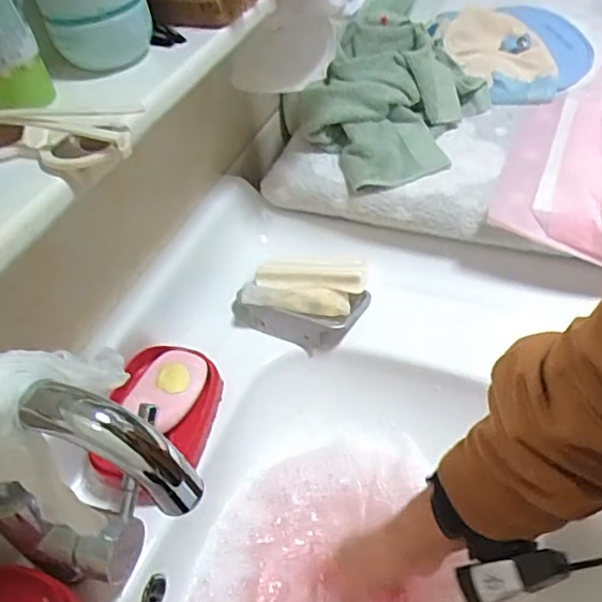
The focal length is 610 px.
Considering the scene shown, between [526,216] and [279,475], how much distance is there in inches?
13.32

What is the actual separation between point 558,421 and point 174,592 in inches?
14.48

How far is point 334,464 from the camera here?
0.587 metres

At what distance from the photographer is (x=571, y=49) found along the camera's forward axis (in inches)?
28.73

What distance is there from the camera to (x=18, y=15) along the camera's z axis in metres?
0.365

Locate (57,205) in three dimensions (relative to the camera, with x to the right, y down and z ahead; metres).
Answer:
(-0.128, -0.050, 0.332)

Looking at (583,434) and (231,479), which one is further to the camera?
(231,479)

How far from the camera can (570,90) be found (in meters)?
0.690

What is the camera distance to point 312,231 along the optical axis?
2.215 ft

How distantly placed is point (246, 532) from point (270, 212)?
1.097 ft

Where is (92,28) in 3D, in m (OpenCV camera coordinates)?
(-0.126, -0.165, 0.388)

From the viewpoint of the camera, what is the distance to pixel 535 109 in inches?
26.88

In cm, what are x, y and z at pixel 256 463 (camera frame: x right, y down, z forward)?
(-4.3, 15.9, 59.1)

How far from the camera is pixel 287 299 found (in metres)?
0.598

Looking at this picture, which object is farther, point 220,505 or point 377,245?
point 377,245

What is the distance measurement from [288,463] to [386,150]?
1.103 ft

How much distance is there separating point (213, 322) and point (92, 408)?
0.351 meters

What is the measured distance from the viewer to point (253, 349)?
613mm

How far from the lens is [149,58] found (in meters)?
0.425

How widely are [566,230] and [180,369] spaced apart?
367 millimetres

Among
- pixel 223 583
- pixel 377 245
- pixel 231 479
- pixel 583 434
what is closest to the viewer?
pixel 583 434

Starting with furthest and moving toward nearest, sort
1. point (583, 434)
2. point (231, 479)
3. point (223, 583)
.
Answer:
point (231, 479) > point (223, 583) > point (583, 434)

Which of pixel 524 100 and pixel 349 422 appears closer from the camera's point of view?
pixel 349 422
